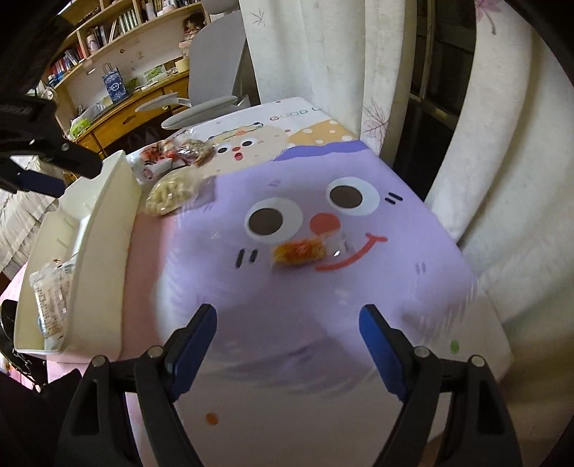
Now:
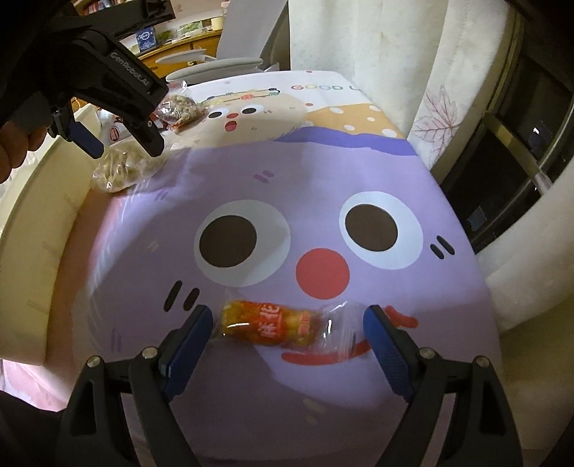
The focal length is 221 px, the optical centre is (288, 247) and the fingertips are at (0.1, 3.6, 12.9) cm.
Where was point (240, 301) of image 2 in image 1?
[283, 244]
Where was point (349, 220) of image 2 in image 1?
[332, 195]
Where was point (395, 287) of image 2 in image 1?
[369, 223]
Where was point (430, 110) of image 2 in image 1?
[368, 116]
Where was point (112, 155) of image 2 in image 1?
[163, 186]
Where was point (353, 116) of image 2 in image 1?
[320, 132]
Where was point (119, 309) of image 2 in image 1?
[199, 280]
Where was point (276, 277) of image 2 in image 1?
[299, 232]
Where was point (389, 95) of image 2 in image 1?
[342, 109]
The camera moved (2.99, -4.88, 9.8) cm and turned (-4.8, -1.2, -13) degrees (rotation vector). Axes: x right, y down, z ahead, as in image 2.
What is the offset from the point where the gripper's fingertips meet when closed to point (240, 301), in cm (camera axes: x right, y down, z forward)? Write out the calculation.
Match in image 1: (283, 244)
Lens distortion: small
Without the rotation = (283, 244) rotated by (4.8, 1.2, 13) degrees = (290, 225)
Shift in y = 225 - 301 = -76 px
Pixels from centre = 225 - 247 = -22 px
Depth = (focal length × move down - pixels from centre × move ahead) / shift = (221 × (-4.88) - (-22) × 9.8) / (-76) = (-1078.48 - (-215.6)) / (-76) = -862.88 / (-76) = 11.4 cm
Right of the camera ≈ -2.6 cm
Down from the camera ≈ 2.9 cm
Offset = (right, down, depth) - fingertips = (-2.6, 2.9, 11.4) - (0.1, 3.6, 12.9) = (-2.7, -0.7, -1.5) cm
Is that point where the fingertips would close? maybe
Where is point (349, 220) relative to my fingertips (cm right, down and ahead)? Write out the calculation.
Match in image 1: (332, 195)
Lens distortion: small
Without the rotation = (332, 195) rotated by (4.8, 1.2, 13) degrees = (351, 187)
Shift in y = 187 - 220 = -33 px
Pixels from centre = 187 - 247 = -60 px
Depth = (focal length × move down - pixels from centre × move ahead) / shift = (221 × (-4.88) - (-60) × 9.8) / (-33) = (-1078.48 - (-588)) / (-33) = -490.48 / (-33) = 14.9 cm
Right of the camera ≈ 4.3 cm
Down from the camera ≈ -1.9 cm
Offset = (right, down, depth) - fingertips = (4.3, -1.9, 14.9) - (0.1, 3.6, 12.9) = (4.2, -5.5, 2.0) cm
Is that point where the fingertips would close? no
